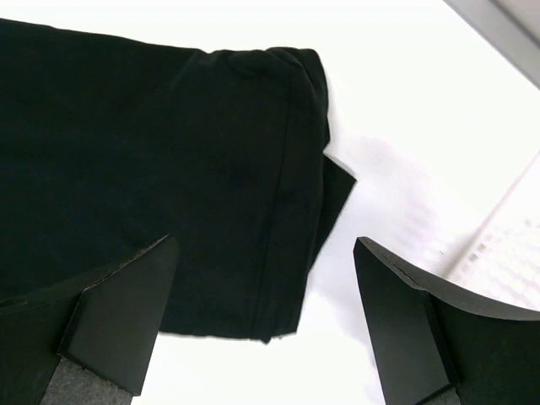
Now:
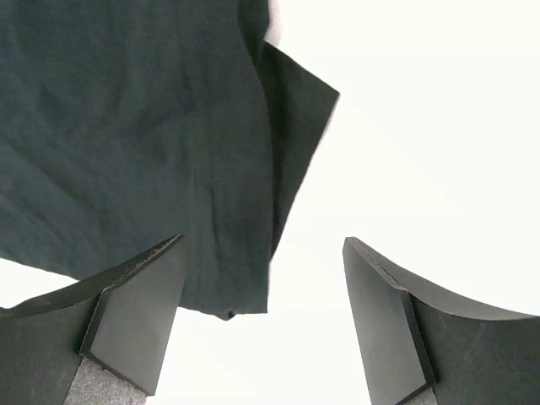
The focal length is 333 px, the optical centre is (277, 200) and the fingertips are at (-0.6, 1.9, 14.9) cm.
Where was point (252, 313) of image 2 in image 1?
[284, 333]
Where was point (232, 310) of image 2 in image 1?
[270, 335]
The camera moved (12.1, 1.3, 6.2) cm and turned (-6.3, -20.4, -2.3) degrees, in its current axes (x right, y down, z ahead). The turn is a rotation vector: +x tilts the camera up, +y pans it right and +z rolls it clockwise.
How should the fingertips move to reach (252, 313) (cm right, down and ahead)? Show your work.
Match in image 1: (284, 333)
Lens distortion: small
With the camera's turn undone = (284, 333) rotated by (6.3, 20.4, 2.3) degrees = (401, 302)
Disparity in x = 401 - 252 = 149 px
Pixels from centre = 401 - 277 = 124 px
Depth = (focal length * move right - pixels from centre * move ahead) / disparity = (333 * 12.1 - 124 * 6.2) / 149 = (4029.3 - 768.8) / 149 = 3260.5 / 149 = 21.9 cm
Right of the camera = (x - centre x) * depth / focal length = (252 - 277) * 21.9 / 333 = -1.6 cm
Down from the camera = (y - centre y) * depth / focal length = (313 - 200) * 21.9 / 333 = 7.4 cm
From the fingertips = (right, down, depth) - fingertips = (-1.6, 7.4, 21.9) - (-0.6, 1.9, 14.9) = (-1.0, 5.5, 7.0) cm
Would closing now pinch that exact spot? no
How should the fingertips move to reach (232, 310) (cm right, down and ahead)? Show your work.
Match in image 1: (270, 335)
Lens distortion: small
With the camera's turn undone = (270, 335) rotated by (6.3, 20.4, 2.3) degrees = (386, 302)
Disparity in x = 386 - 232 = 154 px
Pixels from centre = 386 - 277 = 109 px
Depth = (focal length * move right - pixels from centre * move ahead) / disparity = (333 * 12.1 - 109 * 6.2) / 154 = (4029.3 - 675.8) / 154 = 3353.5 / 154 = 21.8 cm
Right of the camera = (x - centre x) * depth / focal length = (232 - 277) * 21.8 / 333 = -2.9 cm
Down from the camera = (y - centre y) * depth / focal length = (310 - 200) * 21.8 / 333 = 7.2 cm
From the fingertips = (right, down, depth) - fingertips = (-2.9, 7.2, 21.8) - (-0.6, 1.9, 14.9) = (-2.3, 5.3, 6.9) cm
Would closing now pinch that exact spot? no
